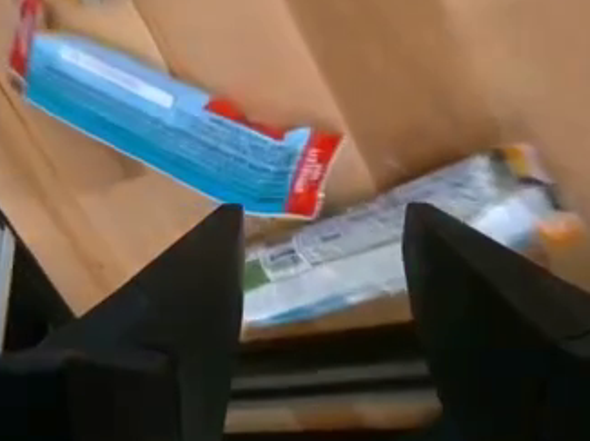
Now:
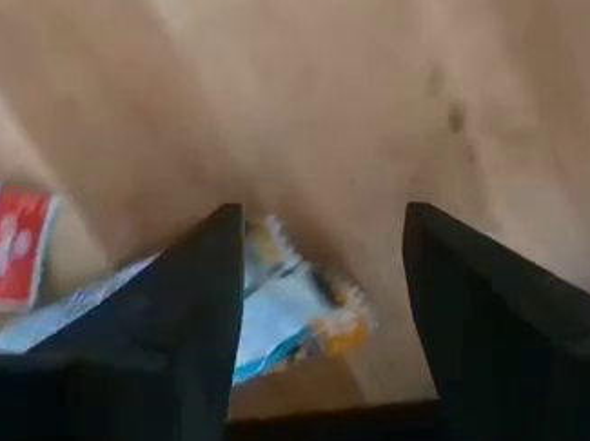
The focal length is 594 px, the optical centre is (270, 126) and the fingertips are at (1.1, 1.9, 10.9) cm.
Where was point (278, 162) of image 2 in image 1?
[518, 111]
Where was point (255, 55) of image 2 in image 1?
[513, 37]
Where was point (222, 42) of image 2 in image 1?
[491, 29]
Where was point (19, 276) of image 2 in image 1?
[310, 195]
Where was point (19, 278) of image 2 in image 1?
[309, 196]
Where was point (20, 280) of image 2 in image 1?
[310, 198]
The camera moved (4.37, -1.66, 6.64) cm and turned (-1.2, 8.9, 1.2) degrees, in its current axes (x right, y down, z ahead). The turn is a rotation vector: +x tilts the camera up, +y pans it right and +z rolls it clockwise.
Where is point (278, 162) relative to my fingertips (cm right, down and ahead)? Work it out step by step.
Match in image 1: (518, 111)
Lens distortion: small
Without the rotation = (518, 111) rotated by (1.2, -8.9, -1.2) degrees = (415, 96)
Disparity in x = 415 - 278 = 137 px
Pixels from centre = 415 - 270 = 145 px
Depth = (focal length * move right - pixels from centre * move ahead) / disparity = (594 * 4.37 - 145 * 6.64) / 137 = (2595.78 - 962.8) / 137 = 1632.98 / 137 = 11.9 cm
Right of the camera = (x - centre x) * depth / focal length = (278 - 270) * 11.9 / 594 = 0.2 cm
Down from the camera = (y - centre y) * depth / focal length = (162 - 126) * 11.9 / 594 = 0.7 cm
Offset = (right, down, depth) - fingertips = (0.2, 0.7, 11.9) - (1.1, 1.9, 10.9) = (-0.9, -1.2, 1.0) cm
If I closed now, would that point be between the fingertips? maybe
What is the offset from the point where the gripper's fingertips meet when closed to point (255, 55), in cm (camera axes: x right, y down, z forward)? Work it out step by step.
Match in image 1: (513, 37)
Lens distortion: small
Without the rotation = (513, 37) rotated by (1.2, -8.9, -1.2) degrees = (410, 25)
Disparity in x = 410 - 255 = 155 px
Pixels from centre = 410 - 270 = 140 px
Depth = (focal length * move right - pixels from centre * move ahead) / disparity = (594 * 4.37 - 140 * 6.64) / 155 = (2595.78 - 929.6) / 155 = 1666.18 / 155 = 10.7 cm
Right of the camera = (x - centre x) * depth / focal length = (255 - 270) * 10.7 / 594 = -0.3 cm
Down from the camera = (y - centre y) * depth / focal length = (55 - 126) * 10.7 / 594 = -1.3 cm
Offset = (right, down, depth) - fingertips = (-0.3, -1.3, 10.7) - (1.1, 1.9, 10.9) = (-1.4, -3.2, -0.2) cm
If I closed now, would that point be between the fingertips? no
